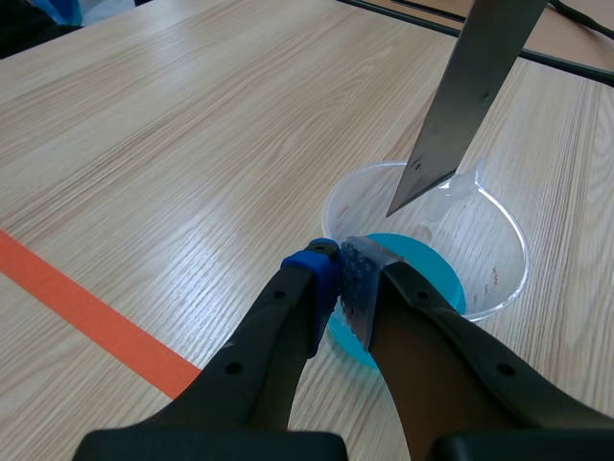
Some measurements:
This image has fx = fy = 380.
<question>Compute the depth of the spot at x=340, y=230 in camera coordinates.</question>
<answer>Depth: 20.0 cm.</answer>
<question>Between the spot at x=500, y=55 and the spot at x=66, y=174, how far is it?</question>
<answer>Just about 30.8 cm.</answer>
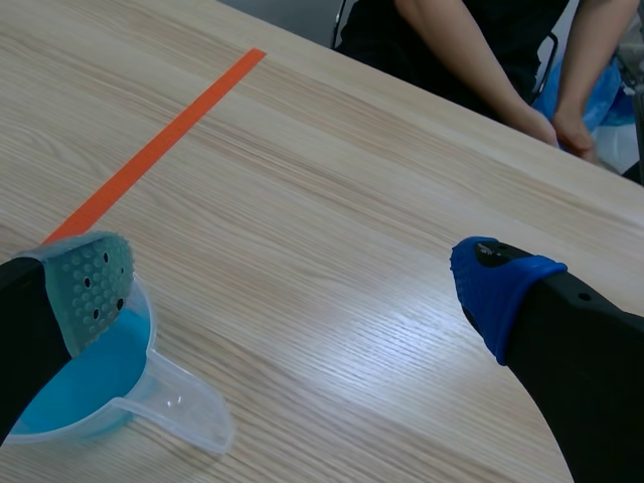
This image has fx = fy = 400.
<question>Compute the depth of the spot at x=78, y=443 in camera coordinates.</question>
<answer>Depth: 24.1 cm.</answer>
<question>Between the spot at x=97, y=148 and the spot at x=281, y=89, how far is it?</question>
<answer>Just about 20.7 cm.</answer>
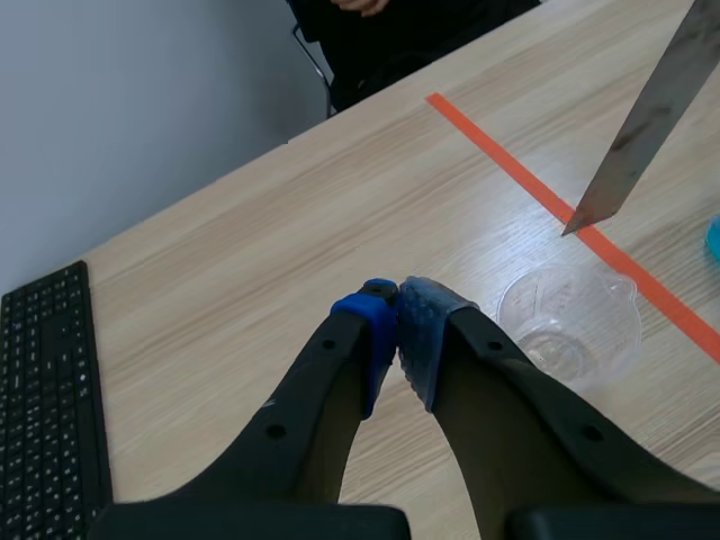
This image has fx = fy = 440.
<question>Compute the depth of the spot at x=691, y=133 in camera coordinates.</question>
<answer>Depth: 46.7 cm.</answer>
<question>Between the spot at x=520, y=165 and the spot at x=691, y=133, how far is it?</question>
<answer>Just about 17.7 cm.</answer>
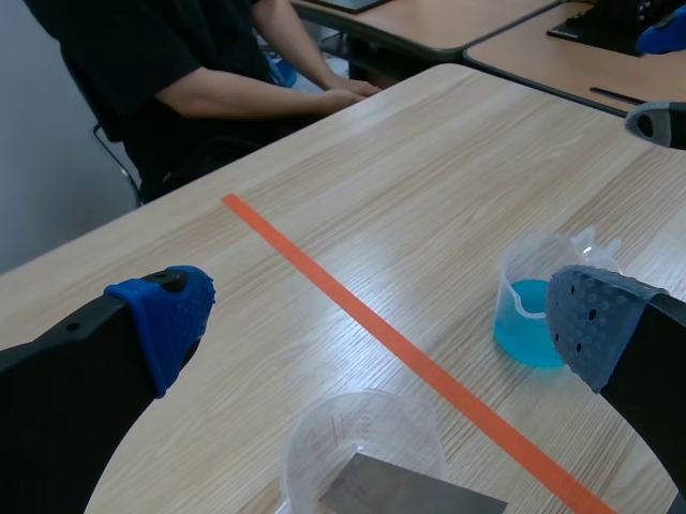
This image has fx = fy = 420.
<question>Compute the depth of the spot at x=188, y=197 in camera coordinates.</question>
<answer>Depth: 55.9 cm.</answer>
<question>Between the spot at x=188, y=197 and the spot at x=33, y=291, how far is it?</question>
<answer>Just about 20.5 cm.</answer>
